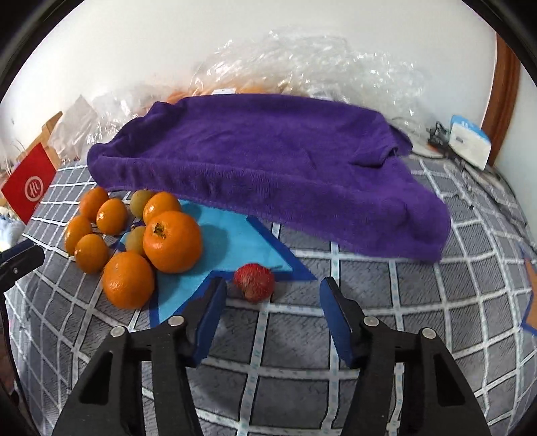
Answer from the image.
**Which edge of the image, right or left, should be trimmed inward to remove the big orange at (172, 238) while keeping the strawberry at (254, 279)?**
left

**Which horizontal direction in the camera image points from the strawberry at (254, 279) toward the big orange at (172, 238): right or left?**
left

